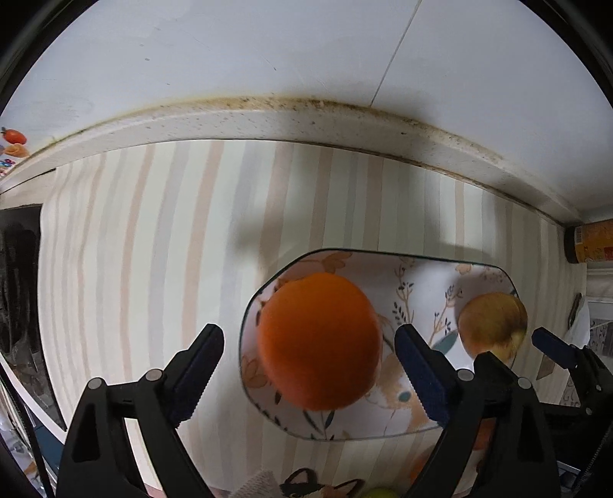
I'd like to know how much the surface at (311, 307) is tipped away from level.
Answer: 30°.
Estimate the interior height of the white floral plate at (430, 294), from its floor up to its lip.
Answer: 2.1 cm.
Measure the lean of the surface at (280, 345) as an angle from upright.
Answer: 64°.
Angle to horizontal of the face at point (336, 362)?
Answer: 6°.
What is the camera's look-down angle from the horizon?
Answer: 84°.
